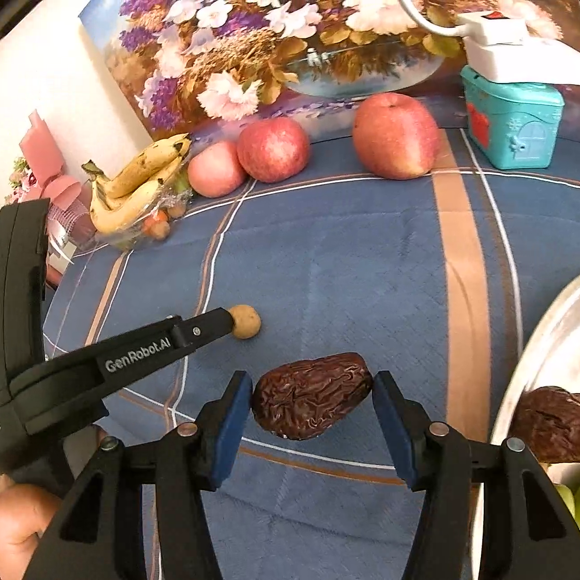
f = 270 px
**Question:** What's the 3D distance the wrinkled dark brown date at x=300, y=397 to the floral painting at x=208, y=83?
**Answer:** approx. 33.6 centimeters

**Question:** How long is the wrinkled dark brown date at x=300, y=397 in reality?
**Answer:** approx. 5.3 centimeters

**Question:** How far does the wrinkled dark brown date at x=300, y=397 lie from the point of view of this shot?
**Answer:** approx. 10.4 centimeters

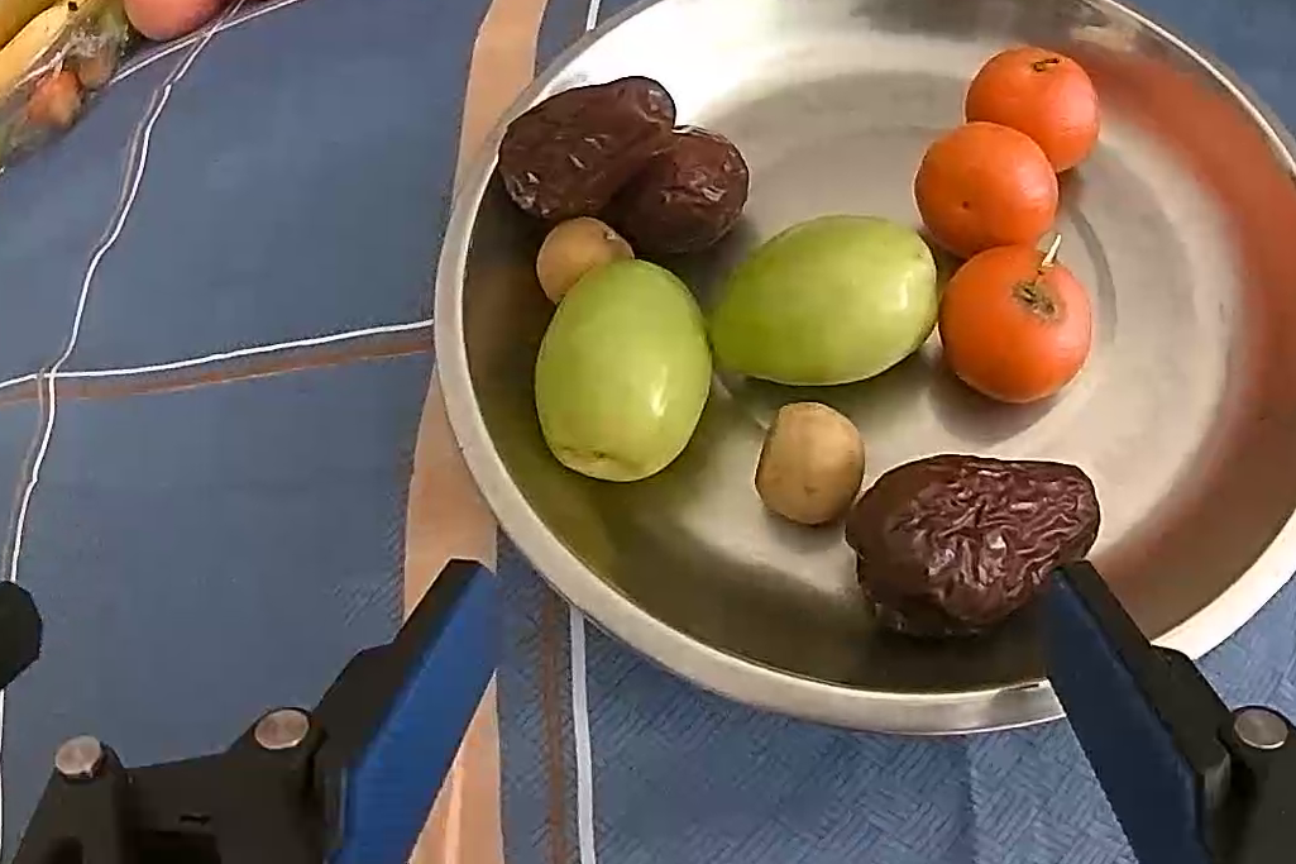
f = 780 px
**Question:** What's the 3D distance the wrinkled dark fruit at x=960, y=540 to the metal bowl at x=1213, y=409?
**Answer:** approx. 8.4 centimeters

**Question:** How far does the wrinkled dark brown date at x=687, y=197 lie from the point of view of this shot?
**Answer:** approx. 18.5 centimeters

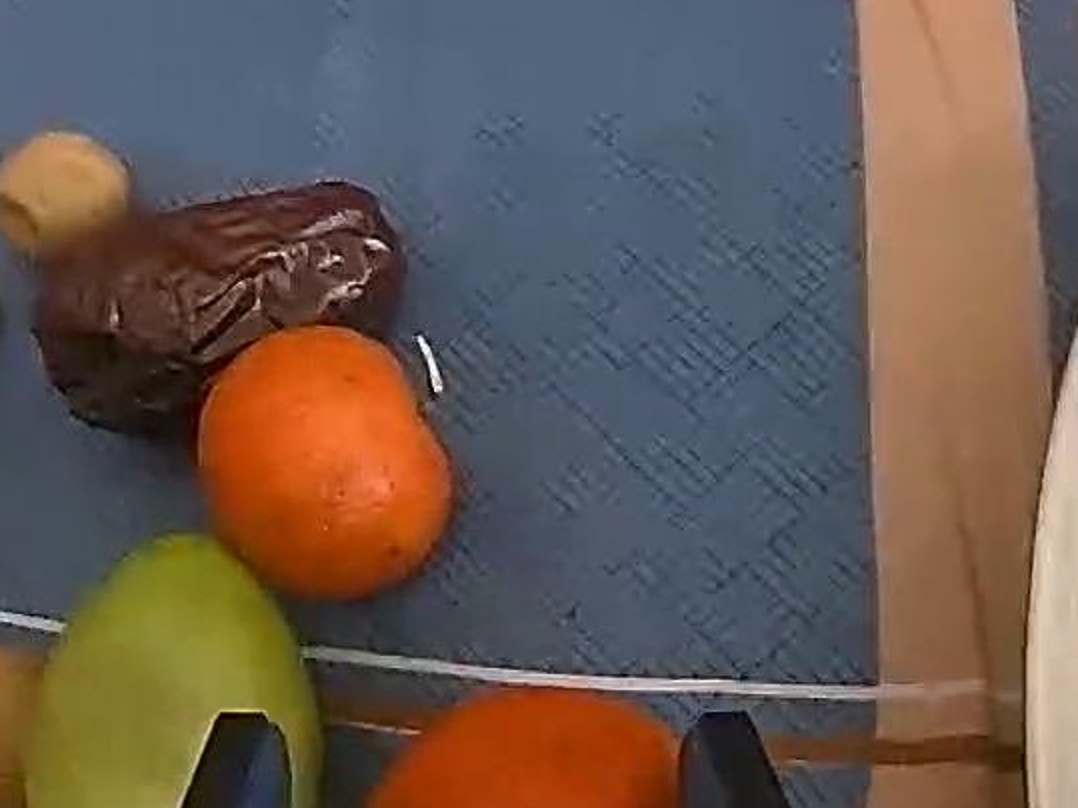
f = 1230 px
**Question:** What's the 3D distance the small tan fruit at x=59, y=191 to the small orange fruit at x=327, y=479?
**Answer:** approx. 8.7 centimeters

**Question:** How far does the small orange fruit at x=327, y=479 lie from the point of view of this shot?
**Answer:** approx. 14.6 centimeters

